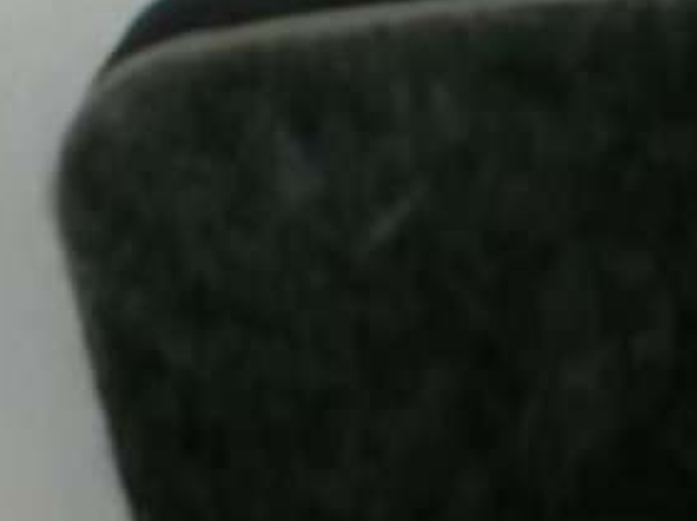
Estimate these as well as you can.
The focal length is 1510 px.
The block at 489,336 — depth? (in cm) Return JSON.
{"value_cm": 9.4}

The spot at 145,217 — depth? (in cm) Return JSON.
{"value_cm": 9.0}

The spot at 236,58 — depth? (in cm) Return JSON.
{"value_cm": 8.7}

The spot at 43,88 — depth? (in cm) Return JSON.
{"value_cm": 10.9}

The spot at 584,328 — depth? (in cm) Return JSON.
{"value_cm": 9.2}

